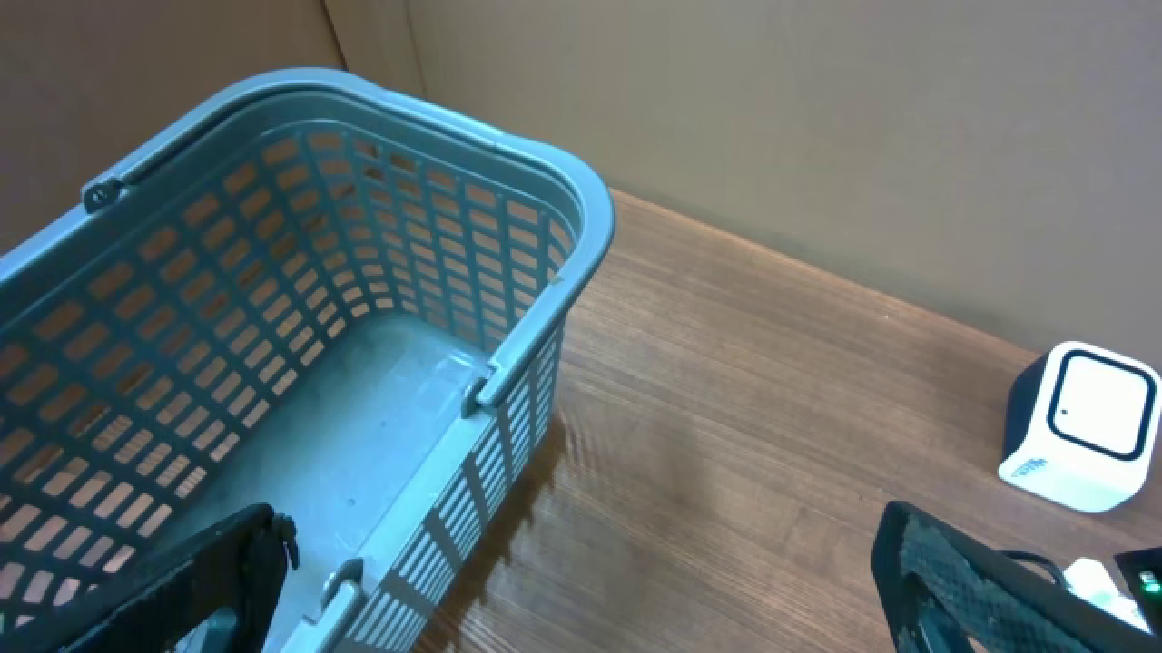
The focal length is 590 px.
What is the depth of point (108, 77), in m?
0.484
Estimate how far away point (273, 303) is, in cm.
49.8
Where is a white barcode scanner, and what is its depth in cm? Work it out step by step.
Position in the image: (1083, 396)
Edges: (1064, 505), (1096, 347)
Apparent span = sqrt((1096 - 1064)**2 + (505 - 347)**2) = 161 px
Real span ~ 14.3 cm
Depth = focal length * real span / apparent span = 590 * 14.3 / 161 = 52.4 cm
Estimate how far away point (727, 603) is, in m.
0.484
